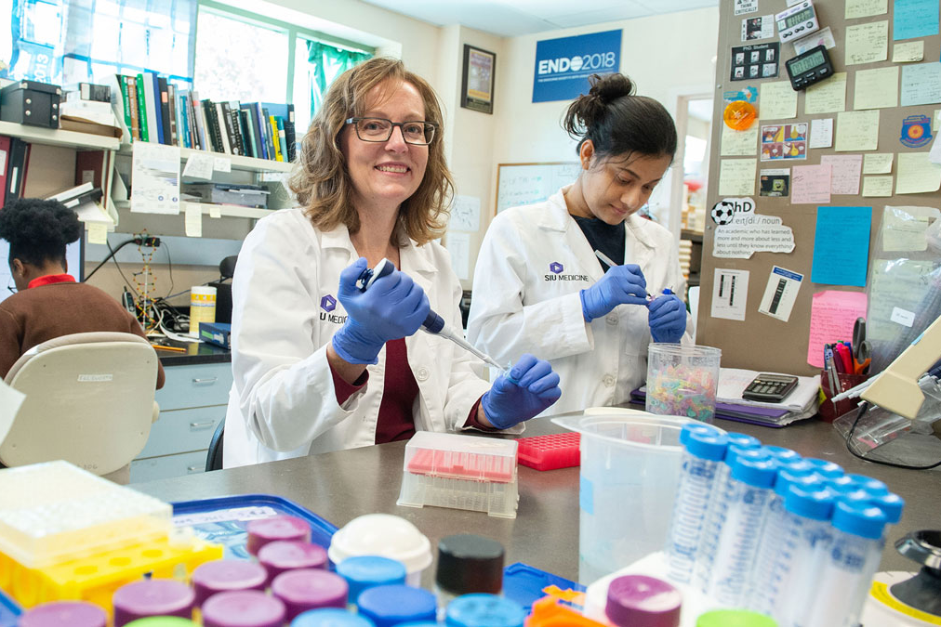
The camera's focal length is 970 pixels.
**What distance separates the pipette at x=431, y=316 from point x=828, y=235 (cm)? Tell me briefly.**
distance from the pipette at x=431, y=316 to point x=828, y=235 is roughly 89.6 centimeters

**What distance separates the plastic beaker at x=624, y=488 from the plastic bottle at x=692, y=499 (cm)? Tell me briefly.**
distance from the plastic beaker at x=624, y=488 to the plastic bottle at x=692, y=499 is roughly 8.4 centimeters

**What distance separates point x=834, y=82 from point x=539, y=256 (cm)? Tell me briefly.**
distance from point x=834, y=82 to point x=539, y=256 is roughly 60.6 centimeters

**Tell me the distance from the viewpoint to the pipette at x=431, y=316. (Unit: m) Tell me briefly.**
Looking through the camera, the pipette at x=431, y=316 is about 1.222 meters away.

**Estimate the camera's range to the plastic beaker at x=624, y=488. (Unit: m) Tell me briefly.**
Along the camera's viewing axis, the plastic beaker at x=624, y=488 is 0.717 meters out.

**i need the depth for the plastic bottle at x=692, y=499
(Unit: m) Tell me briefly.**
The depth of the plastic bottle at x=692, y=499 is 0.638 meters.

